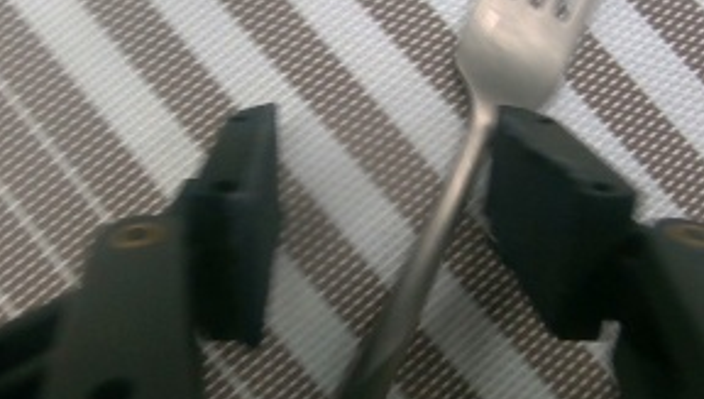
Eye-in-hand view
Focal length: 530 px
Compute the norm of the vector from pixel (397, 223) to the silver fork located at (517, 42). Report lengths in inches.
around 1.7 inches
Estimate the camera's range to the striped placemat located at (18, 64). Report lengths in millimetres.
around 107 millimetres
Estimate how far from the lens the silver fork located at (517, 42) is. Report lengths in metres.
around 0.106 metres
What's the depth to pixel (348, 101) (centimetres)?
around 10.8 centimetres
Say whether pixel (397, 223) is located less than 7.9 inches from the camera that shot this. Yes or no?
yes
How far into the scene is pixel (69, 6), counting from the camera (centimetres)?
around 10.9 centimetres
